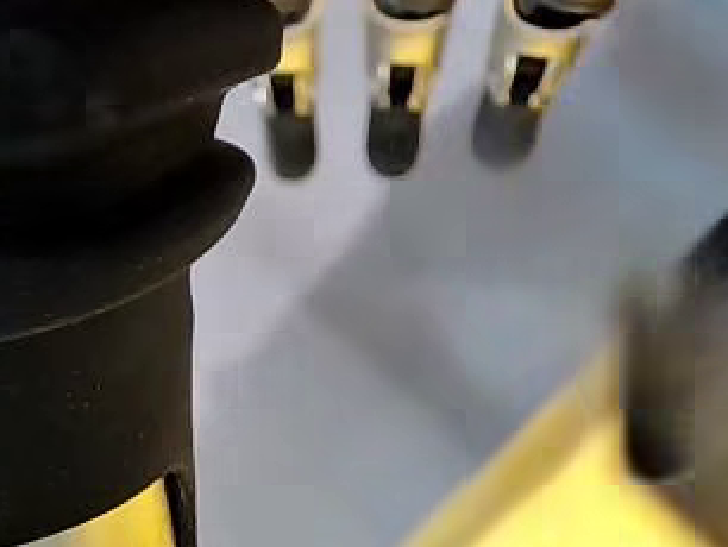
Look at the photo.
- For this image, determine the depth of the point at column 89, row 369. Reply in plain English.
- Close to 69 millimeters.
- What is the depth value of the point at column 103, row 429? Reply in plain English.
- 73 millimeters or so.
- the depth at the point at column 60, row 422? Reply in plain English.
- 70 millimeters.
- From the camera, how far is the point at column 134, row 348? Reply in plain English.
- The point at column 134, row 348 sits about 72 millimeters away.
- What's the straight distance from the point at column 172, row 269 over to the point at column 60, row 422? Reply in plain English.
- It comes to 19 millimeters.
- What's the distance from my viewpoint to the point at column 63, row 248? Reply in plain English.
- It's about 59 millimeters away.
